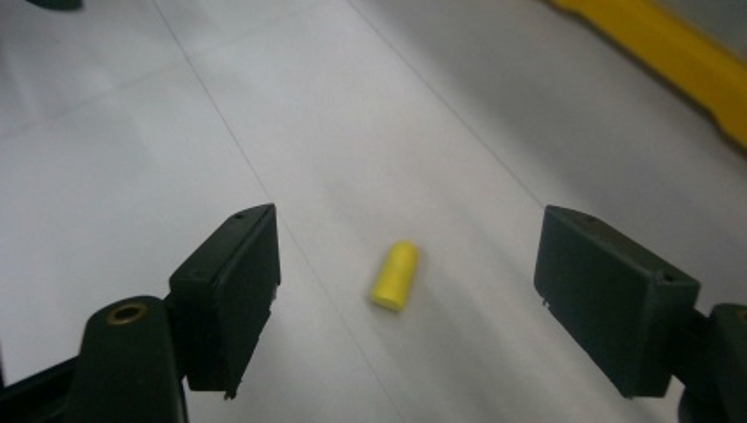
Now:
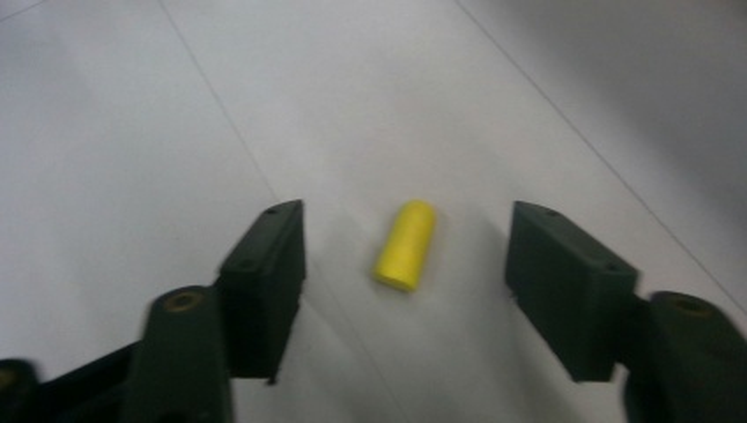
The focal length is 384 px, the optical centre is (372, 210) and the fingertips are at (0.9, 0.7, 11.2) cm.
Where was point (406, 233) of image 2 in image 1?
[396, 264]
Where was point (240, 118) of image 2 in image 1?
[267, 178]
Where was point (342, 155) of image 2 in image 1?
[346, 207]
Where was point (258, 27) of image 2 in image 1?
[281, 109]
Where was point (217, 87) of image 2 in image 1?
[249, 154]
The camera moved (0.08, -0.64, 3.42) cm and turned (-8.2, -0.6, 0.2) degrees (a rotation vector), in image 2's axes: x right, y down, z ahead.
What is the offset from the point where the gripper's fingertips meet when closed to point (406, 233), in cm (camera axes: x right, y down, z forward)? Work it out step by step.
In image 1: (396, 264)
Lens distortion: small
Corrected for the turn = (396, 264) rotated by (8.2, 0.6, -0.2) degrees = (400, 209)
Disparity in y = 209 - 233 = -24 px
Pixels from centre = 209 - 210 = -1 px
Depth = (focal length * move down - pixels from centre * move ahead) / disparity = (384 * (-0.64) - (-1) * 3.42) / (-24) = (-245.76 - (-3.42)) / (-24) = -242.34 / (-24) = 10.1 cm
Right of the camera = (x - centre x) * depth / focal length = (406 - 372) * 10.1 / 384 = 0.9 cm
Down from the camera = (y - centre y) * depth / focal length = (233 - 210) * 10.1 / 384 = 0.6 cm
From the fingertips = (right, down, depth) - fingertips = (0.9, 0.6, 10.1) - (0.9, 0.7, 11.2) = (0.0, -0.1, -1.1) cm
If I closed now, would that point be between the fingertips? yes
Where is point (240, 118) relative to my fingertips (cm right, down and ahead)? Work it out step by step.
In image 1: (267, 178)
Lens distortion: small
Corrected for the turn = (267, 178) rotated by (8.2, 0.6, -0.2) degrees = (269, 122)
Disparity in x = 269 - 240 = 29 px
Pixels from centre = 269 - 372 = -103 px
Depth = (focal length * move right - pixels from centre * move ahead) / disparity = (384 * 0.08 - (-103) * 3.42) / 29 = (30.72 - (-352.26)) / 29 = 382.98 / 29 = 13.2 cm
Right of the camera = (x - centre x) * depth / focal length = (240 - 372) * 13.2 / 384 = -4.5 cm
Down from the camera = (y - centre y) * depth / focal length = (118 - 210) * 13.2 / 384 = -3.2 cm
From the fingertips = (right, down, depth) - fingertips = (-4.5, -3.2, 13.2) - (0.9, 0.7, 11.2) = (-5.4, -3.9, 2.0) cm
If I closed now, would that point be between the fingertips? no
